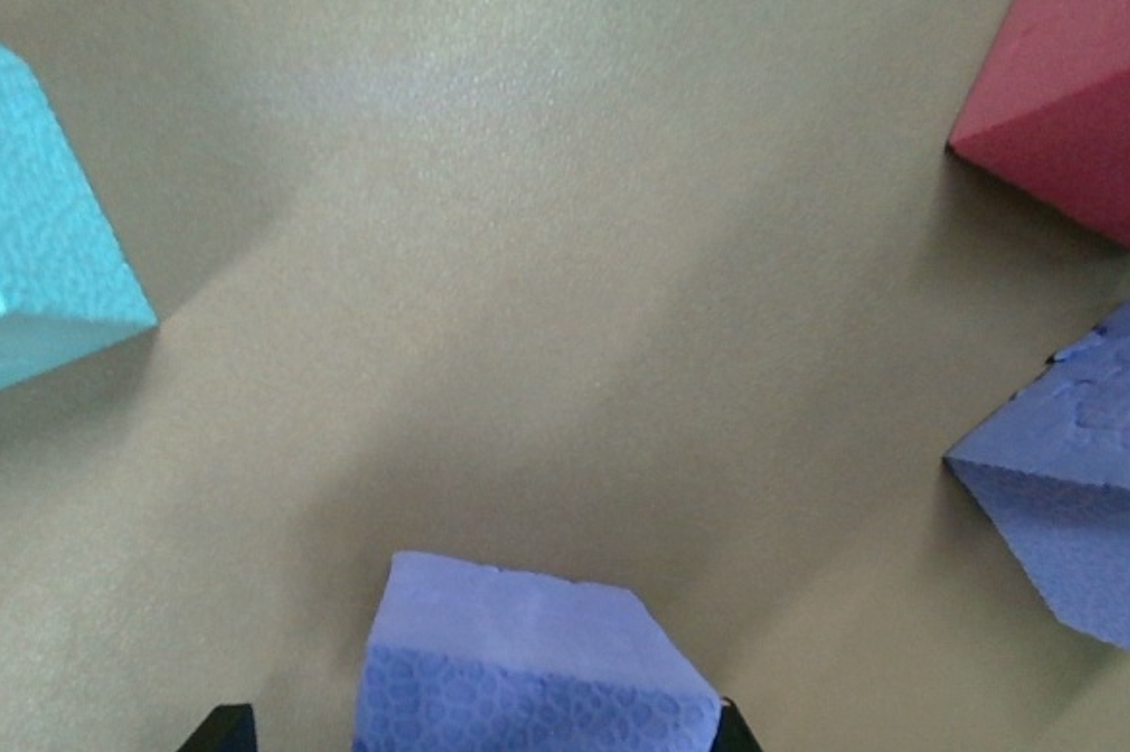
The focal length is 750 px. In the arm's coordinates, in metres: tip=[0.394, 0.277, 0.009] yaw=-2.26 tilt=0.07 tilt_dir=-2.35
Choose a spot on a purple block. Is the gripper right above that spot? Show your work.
Purple block: pixel (513, 743)
Where the gripper would land: (478, 708)
Gap right in the image: about 0.005 m
Gap up in the image: about 0.017 m (measured parallel to the ground, though from here the point appears below the landing spot)
Image right, in the arm's axes = (cos(yaw), sin(yaw)) = (cos(-2.26), sin(-2.26)) = (-0.636, -0.772)
Image up, in the arm's axes = (-sin(yaw), cos(yaw)) = (0.772, -0.636)
Move = gap right * image right + gap up * image up = 0.005 * (-0.636, -0.772) + 0.017 * (0.772, -0.636) = (0.010, -0.015) m
New position = tip + move = (0.394, 0.277) + (0.010, -0.015) = (0.404, 0.262) m
Length of the move = sqrt(0.010^2 + (-0.015)^2) = 0.018 m
Lined up (within 0.02 m)? 0.018 < 0.02, so yes
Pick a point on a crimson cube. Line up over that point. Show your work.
Crimson cube: pixel (1063, 107)
Where the gripper would land: (478, 708)
Gap right in the image: about 0.116 m
Gap up in the image: about 0.124 m
Image right, in the arm's axes = (cos(yaw), sin(yaw)) = (cos(-2.26), sin(-2.26)) = (-0.636, -0.772)
Image up, in the arm's axes = (-sin(yaw), cos(yaw)) = (0.772, -0.636)
Move = gap right * image right + gap up * image up = 0.116 * (-0.636, -0.772) + 0.124 * (0.772, -0.636) = (0.022, -0.168) m
New position = tip + move = (0.394, 0.277) + (0.022, -0.168) = (0.416, 0.109) m
Length of the move = sqrt(0.022^2 + (-0.168)^2) = 0.169 m
Lined up already (within 0.02 m)? 0.169 >= 0.02, so no
